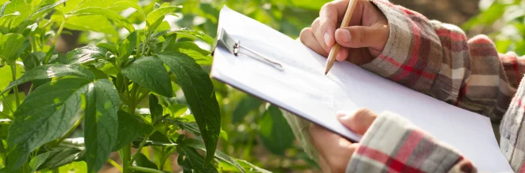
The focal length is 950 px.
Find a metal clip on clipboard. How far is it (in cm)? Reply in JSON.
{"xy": [238, 47], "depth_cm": 112.3}
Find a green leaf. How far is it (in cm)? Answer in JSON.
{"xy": [197, 97], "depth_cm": 107.9}
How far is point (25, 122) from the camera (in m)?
0.997
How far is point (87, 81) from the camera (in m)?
1.042
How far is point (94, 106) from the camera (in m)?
1.020
